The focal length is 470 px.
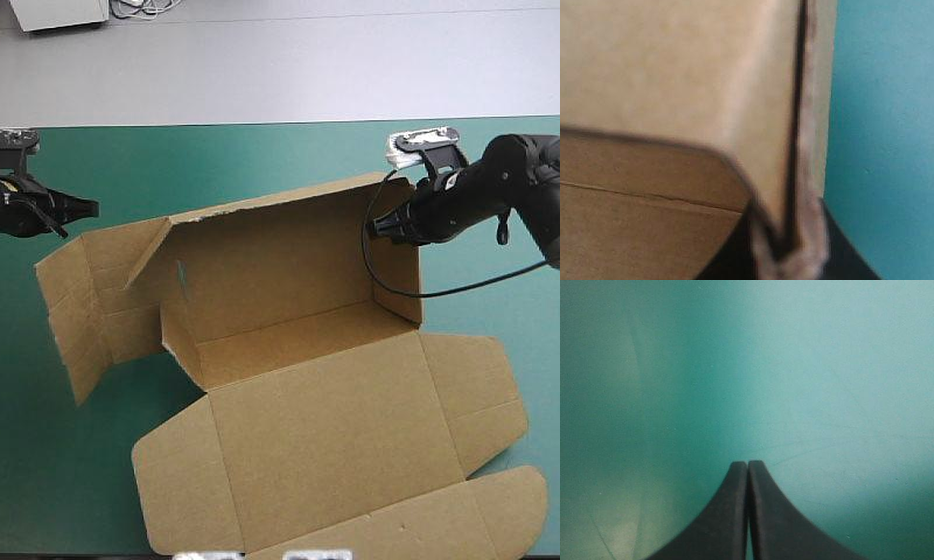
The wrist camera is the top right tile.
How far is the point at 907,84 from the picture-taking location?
280 millimetres

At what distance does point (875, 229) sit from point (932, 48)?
0.374 feet

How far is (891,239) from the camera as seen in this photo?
0.278 meters

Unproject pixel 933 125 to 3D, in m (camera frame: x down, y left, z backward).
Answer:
(-0.009, -0.110, -0.274)

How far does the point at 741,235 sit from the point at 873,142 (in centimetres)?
20.1

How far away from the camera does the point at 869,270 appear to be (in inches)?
3.40

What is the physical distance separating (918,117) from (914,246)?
7.5cm

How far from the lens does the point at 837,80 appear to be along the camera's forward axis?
292 mm

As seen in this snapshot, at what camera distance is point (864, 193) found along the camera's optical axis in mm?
284

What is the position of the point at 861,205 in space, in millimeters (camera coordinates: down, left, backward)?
(39, -69, -284)

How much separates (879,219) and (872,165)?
0.032 metres

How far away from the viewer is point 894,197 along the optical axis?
0.279 meters

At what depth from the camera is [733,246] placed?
3.71 inches

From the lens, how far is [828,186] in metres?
0.290

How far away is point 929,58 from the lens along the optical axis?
277 mm

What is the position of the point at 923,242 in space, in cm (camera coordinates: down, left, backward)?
(5.9, -10.2, -27.3)
